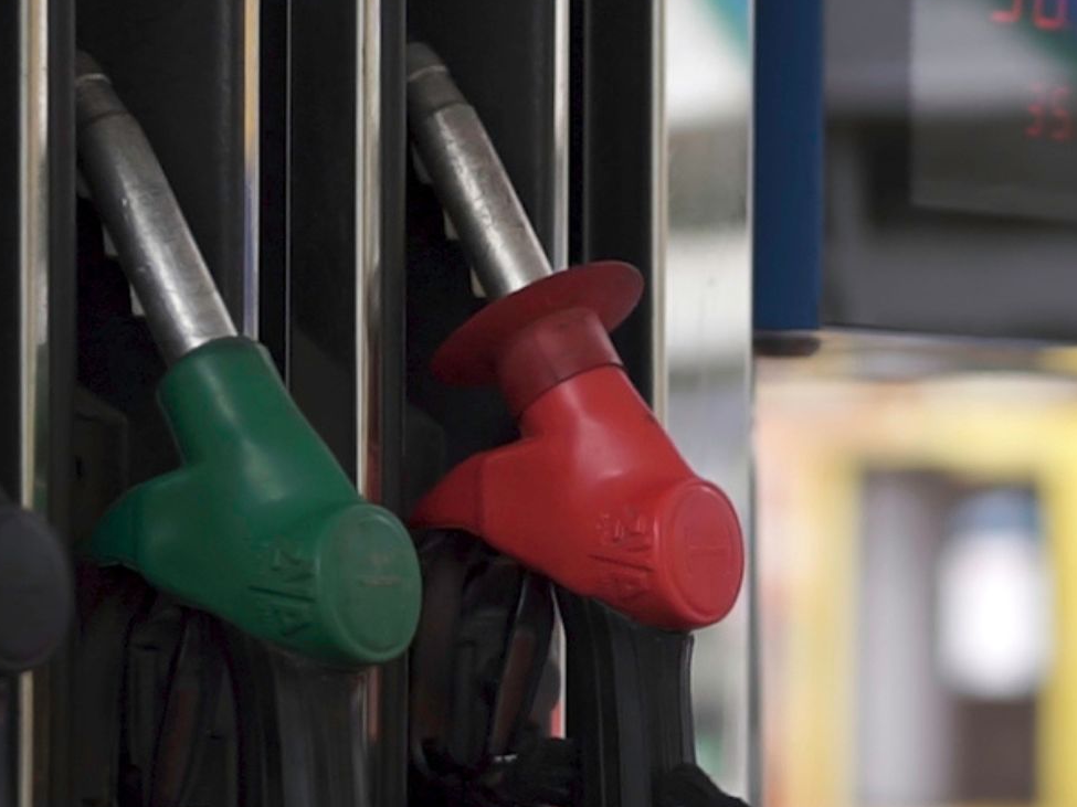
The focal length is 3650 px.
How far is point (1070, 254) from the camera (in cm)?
161.9
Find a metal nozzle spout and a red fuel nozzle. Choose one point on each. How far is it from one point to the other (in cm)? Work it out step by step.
Metal nozzle spout: at (145, 221), depth ≈ 128.1 cm
Red fuel nozzle: at (585, 459), depth ≈ 131.7 cm
Difference in the image plane ≈ 17.6 cm
Depth difference = 131.7 - 128.1 = 3.6 cm
Distance = √(difference in the image plane² + depth difference²) = √(17.6² + 3.6²) = 18.0 cm
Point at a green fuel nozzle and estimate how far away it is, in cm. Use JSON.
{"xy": [235, 446], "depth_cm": 124.3}
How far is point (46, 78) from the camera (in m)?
1.25
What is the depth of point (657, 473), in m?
1.31
